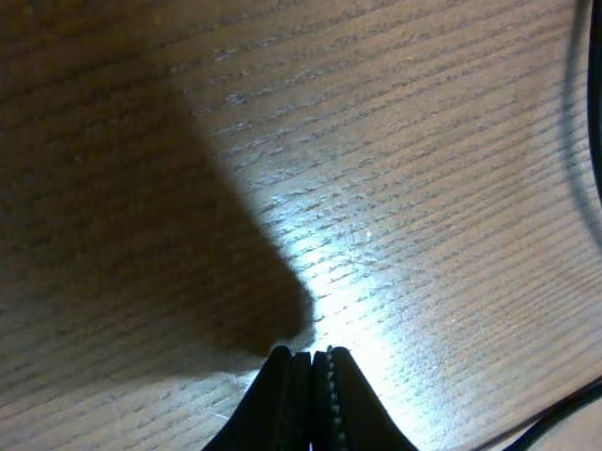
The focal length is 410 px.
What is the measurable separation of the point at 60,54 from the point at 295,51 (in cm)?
3.7

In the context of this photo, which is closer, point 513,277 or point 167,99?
point 167,99

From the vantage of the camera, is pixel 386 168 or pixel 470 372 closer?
pixel 386 168

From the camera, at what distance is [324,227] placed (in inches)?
3.53

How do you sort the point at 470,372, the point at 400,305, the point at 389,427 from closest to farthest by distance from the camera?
the point at 389,427, the point at 400,305, the point at 470,372

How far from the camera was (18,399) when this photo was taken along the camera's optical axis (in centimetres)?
8.0

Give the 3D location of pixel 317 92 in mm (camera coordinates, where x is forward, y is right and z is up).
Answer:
(78, 3, 25)

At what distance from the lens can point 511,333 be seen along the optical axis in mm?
129

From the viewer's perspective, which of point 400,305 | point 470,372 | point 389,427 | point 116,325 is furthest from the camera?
point 470,372

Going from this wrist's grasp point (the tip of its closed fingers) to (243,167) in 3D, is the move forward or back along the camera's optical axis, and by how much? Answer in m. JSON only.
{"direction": "back", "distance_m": 0.017}

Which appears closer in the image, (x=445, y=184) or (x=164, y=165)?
(x=164, y=165)

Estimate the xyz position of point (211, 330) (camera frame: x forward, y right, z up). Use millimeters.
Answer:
(89, -19, -23)

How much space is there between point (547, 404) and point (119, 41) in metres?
0.184

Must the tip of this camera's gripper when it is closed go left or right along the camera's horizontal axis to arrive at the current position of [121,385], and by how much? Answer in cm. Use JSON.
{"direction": "left", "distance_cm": 4.0}

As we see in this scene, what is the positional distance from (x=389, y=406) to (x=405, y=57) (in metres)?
0.097

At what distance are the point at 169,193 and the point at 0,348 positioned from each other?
42 mm

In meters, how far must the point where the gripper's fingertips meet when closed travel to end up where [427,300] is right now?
0.038

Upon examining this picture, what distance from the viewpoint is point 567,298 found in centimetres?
13.4

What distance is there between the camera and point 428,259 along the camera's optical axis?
104 mm

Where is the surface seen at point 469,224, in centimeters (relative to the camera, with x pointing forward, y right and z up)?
(10.5, 4.4, 0.0)

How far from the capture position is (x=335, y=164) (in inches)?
3.34

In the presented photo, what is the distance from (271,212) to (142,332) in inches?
1.42

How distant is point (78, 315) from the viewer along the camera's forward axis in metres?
0.078

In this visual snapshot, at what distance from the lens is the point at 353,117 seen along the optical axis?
0.269 feet

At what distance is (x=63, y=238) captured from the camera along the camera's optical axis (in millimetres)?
72

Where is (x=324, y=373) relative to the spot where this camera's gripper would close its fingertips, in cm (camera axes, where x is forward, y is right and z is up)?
(-1.1, 0.3, 0.3)

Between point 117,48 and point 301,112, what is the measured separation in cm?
3.3
